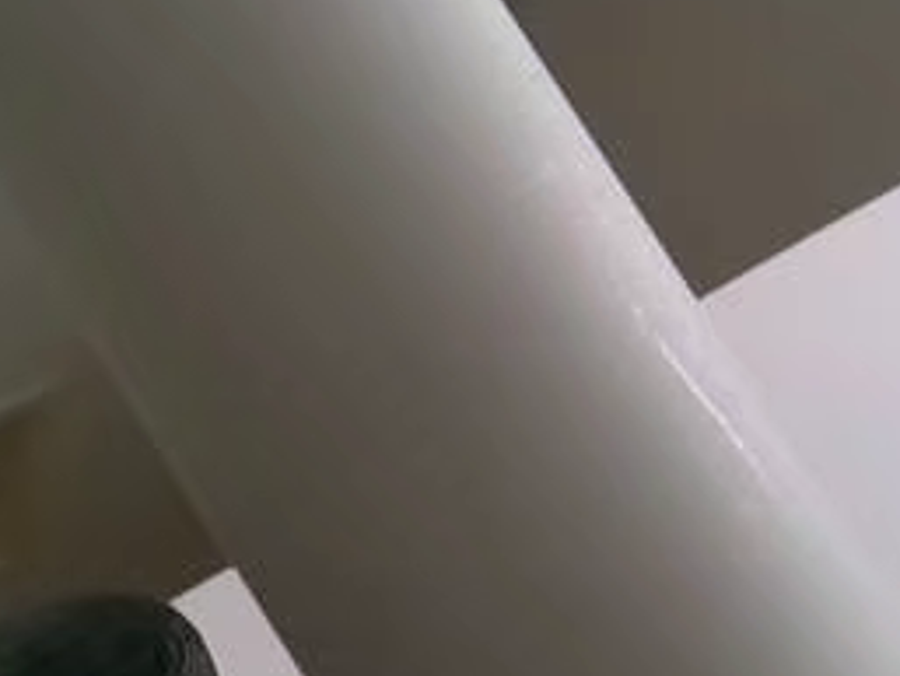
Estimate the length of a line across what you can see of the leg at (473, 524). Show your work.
True span ~ 3.0 cm
Endpoints: (287, 643), (716, 371)
Apparent span = sqrt((716 - 287)**2 + (643 - 371)**2) = 508 px
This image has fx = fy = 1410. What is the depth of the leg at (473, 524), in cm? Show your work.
Depth = focal length * true span / apparent span = 1410 * 3.0 / 508 = 8.3 cm
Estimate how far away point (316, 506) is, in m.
0.081
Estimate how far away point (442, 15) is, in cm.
8.3
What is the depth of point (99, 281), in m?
0.087
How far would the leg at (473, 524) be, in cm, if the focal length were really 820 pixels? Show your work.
Depth = focal length * true span / apparent span = 820 * 3.0 / 508 = 4.8 cm
